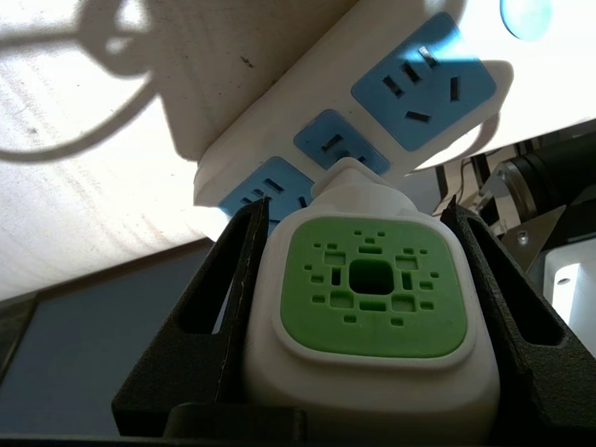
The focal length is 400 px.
> Between the strip at pixel (x=357, y=117) and the point at (x=535, y=157), what's the distance, in centimetres? Return JSON.
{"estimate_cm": 37.5}
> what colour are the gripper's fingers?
the gripper's fingers are black.
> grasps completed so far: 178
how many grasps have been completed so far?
178 grasps have been completed so far.
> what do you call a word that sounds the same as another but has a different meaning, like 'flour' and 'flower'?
a homophone
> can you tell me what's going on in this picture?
a black gripper is holding a white object with a green patterned top, with a power strip on a pale surface behind it.
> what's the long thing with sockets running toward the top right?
a power strip
